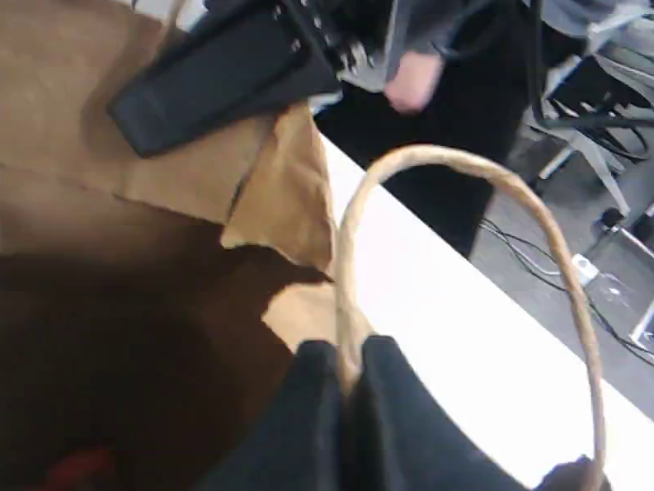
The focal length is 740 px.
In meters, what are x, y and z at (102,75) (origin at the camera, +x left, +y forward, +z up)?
(0.085, 0.281, 0.065)

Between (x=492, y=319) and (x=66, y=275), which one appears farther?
(x=492, y=319)

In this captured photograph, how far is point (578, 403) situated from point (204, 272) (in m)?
0.502

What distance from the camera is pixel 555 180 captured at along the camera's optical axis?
3.229 metres

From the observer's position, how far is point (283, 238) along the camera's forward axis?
0.312 metres

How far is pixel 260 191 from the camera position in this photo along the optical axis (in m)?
0.314

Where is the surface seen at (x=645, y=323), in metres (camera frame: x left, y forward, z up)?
(-1.127, 2.651, -0.273)

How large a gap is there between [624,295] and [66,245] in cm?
272.9

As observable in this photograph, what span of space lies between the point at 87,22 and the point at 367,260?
0.478 meters

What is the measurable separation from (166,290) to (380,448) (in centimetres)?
26.7

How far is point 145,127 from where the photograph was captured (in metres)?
0.284

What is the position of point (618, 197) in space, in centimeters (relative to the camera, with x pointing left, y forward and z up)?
(-126.7, 322.4, 20.8)

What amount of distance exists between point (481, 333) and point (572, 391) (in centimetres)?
10.4

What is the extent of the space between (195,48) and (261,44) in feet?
0.082

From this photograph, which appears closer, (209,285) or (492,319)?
(209,285)

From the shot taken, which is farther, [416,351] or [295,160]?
[416,351]

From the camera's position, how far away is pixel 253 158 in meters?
0.313

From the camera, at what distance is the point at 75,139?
283 millimetres

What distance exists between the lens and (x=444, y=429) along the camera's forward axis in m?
0.088

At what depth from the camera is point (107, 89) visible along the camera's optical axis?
0.928 feet

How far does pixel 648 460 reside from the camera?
701 millimetres
